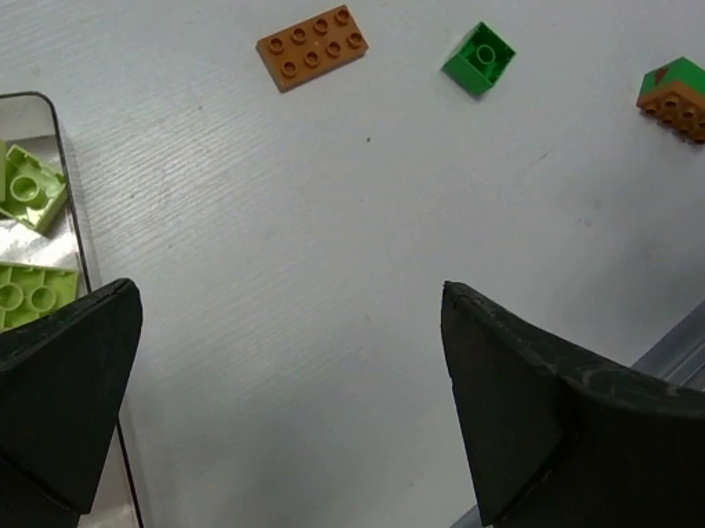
> If the orange lego near (325, 42) were pulled directly toward the dark green lego near (481, 58), would it move to the left or right in the image?
Right
> In a 1x2 grid whose cells are indexed by decreasing x, which cell contains the dark green lego near (481, 58), column 1 or column 0?
Column 0
